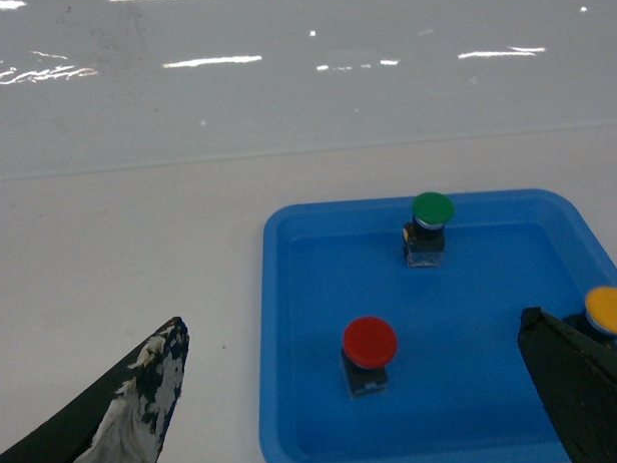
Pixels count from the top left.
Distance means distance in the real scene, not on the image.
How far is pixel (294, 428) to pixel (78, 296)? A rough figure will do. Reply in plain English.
approx 257 millimetres
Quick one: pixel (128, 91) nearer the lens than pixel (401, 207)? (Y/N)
N
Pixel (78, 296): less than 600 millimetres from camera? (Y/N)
Y
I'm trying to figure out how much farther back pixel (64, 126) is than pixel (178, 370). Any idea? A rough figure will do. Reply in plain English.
425 millimetres, approximately.
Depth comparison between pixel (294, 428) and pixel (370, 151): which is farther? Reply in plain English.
It's pixel (370, 151).
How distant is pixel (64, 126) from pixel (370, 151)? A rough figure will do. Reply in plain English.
About 390 millimetres apart.
